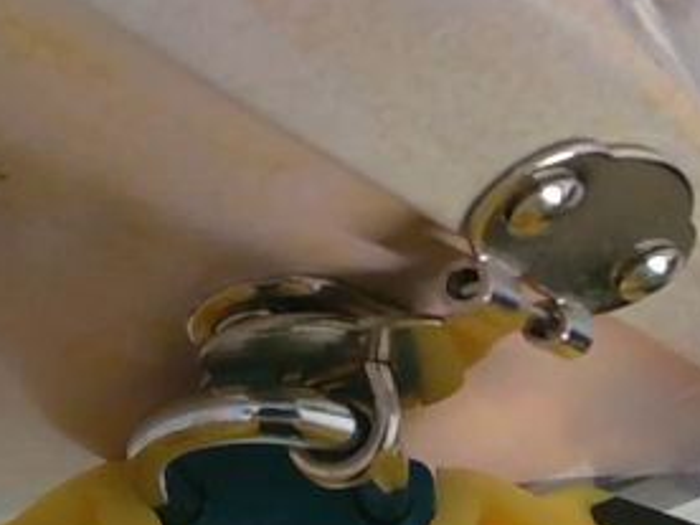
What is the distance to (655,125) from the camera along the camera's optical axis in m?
0.067

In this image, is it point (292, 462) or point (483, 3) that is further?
point (292, 462)

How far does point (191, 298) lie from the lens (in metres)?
0.080

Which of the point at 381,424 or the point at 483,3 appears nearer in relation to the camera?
the point at 483,3

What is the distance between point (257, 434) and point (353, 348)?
0.010m

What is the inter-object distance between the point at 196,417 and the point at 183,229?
0.017 meters

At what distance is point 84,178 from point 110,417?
41mm

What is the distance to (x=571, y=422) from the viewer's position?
0.123m

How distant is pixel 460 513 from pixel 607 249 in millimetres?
24

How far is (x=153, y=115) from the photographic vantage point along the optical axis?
0.060m

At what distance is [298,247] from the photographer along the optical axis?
74 mm

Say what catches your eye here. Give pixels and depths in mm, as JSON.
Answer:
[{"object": "padlock", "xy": [285, 518], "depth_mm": 82}, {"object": "hasp", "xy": [589, 226], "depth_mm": 73}]

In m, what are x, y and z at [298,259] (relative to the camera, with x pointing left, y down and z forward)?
(0.004, 0.000, 0.076)

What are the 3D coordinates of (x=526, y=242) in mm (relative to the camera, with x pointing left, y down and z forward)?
(-13, -2, 73)

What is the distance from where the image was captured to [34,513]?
8.1 centimetres

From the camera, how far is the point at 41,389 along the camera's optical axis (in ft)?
0.310

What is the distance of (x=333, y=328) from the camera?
78 mm
